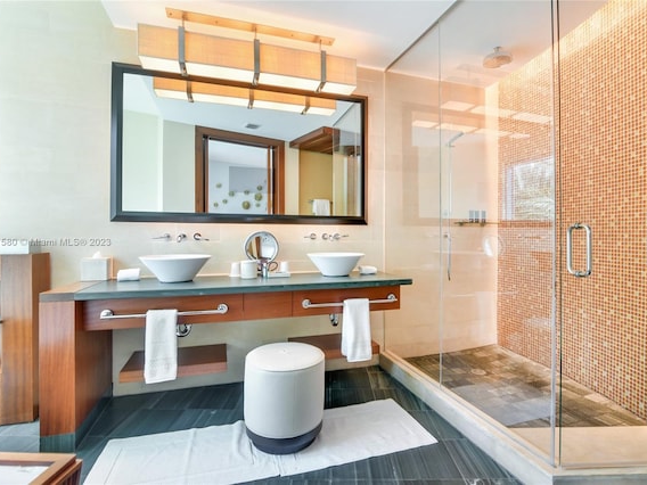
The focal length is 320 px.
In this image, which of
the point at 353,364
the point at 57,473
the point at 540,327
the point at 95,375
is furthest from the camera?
the point at 353,364

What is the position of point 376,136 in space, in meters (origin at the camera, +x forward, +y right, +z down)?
(2.81, 0.47, -0.94)

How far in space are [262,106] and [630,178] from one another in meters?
2.62

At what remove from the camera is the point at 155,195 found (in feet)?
7.41

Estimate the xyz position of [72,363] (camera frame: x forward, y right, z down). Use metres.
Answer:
(1.70, -1.32, 0.64)

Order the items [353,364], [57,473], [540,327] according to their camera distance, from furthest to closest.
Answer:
[353,364] → [540,327] → [57,473]

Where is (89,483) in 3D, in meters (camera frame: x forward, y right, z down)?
(1.47, -1.06, 1.10)

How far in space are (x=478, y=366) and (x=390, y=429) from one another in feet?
3.56

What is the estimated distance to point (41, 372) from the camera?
1678 millimetres

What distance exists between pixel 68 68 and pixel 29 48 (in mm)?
231

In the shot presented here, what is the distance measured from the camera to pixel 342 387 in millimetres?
2435

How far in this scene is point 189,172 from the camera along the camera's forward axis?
2330 mm

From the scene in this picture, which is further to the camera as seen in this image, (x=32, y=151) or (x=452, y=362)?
(x=452, y=362)

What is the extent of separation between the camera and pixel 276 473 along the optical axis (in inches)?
60.5

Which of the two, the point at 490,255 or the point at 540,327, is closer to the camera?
the point at 540,327

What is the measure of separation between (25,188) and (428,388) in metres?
2.95

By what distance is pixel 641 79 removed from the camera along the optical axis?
2.02m

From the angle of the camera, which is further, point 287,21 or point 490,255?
point 490,255

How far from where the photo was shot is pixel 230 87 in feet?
7.90

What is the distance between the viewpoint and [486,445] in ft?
5.47

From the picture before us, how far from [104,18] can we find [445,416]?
346cm

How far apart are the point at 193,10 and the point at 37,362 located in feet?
7.93

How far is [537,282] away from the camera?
95.5 inches
